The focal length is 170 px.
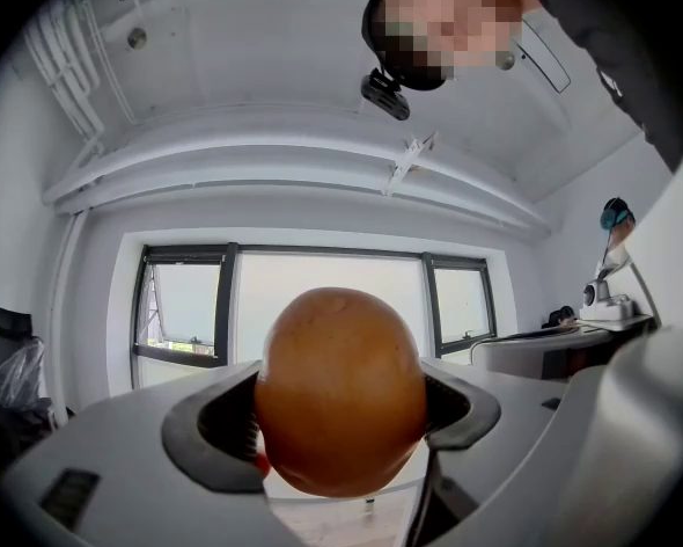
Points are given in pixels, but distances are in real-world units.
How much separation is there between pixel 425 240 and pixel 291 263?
1.05 metres

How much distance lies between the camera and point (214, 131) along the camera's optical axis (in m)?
0.54

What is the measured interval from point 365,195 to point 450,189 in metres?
0.59

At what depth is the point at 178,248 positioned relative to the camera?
1.10 meters

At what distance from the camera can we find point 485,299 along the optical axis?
5.183 feet

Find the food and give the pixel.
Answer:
(340, 391)

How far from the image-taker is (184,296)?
3.830 ft

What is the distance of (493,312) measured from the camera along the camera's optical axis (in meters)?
1.50

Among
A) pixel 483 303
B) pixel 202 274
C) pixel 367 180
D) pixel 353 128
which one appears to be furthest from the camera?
pixel 483 303

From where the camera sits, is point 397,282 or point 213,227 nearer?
point 213,227

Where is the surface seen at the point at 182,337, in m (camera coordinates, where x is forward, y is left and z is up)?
(1.148, 1.382, -0.564)

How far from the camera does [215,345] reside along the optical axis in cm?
98.1

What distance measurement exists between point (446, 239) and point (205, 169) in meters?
1.69

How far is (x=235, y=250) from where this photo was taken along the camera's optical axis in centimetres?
117.8

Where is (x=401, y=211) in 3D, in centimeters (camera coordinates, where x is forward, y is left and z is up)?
(124.4, -45.1, 46.8)

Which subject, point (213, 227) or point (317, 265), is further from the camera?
point (317, 265)

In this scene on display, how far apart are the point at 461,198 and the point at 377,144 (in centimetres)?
73.9

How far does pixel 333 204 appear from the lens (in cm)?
113.8
